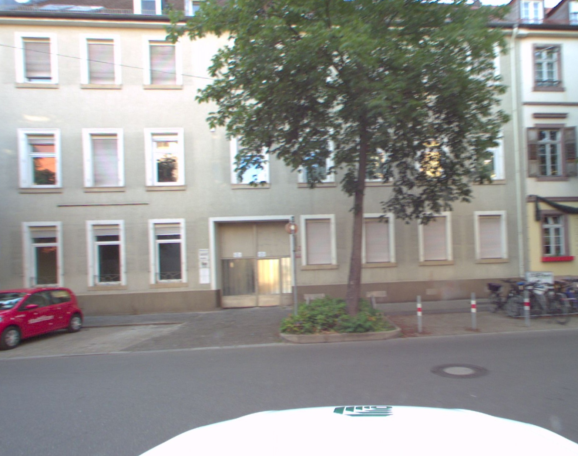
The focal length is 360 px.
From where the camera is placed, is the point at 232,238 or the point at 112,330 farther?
the point at 232,238

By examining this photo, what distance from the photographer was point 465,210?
1471cm

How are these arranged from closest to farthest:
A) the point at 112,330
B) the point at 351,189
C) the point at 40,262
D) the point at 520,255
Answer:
1. the point at 351,189
2. the point at 112,330
3. the point at 520,255
4. the point at 40,262

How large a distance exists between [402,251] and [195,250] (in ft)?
28.3

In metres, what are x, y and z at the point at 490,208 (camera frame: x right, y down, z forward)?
(8.85, -0.89, 14.57)

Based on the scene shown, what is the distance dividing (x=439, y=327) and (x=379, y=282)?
5739mm

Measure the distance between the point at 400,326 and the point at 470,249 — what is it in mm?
7165

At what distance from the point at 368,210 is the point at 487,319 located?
6925mm

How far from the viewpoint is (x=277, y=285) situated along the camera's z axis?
1581 cm

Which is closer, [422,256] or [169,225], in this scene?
[422,256]

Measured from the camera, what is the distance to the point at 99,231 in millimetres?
16482

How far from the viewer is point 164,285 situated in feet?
51.6

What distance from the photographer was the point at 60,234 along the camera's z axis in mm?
16454

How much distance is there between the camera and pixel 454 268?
47.4 feet

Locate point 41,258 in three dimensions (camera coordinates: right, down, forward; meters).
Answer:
(-11.01, 1.53, 18.89)

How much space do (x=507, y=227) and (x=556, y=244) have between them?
2602 millimetres

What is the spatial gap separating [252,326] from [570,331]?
8.65 m

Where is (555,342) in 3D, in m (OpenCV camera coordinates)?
(5.35, 2.25, 6.15)

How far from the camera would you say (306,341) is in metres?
8.33

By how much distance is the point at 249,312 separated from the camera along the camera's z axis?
14.3 meters

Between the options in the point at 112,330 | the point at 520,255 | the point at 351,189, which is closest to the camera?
the point at 351,189

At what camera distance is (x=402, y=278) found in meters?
14.6
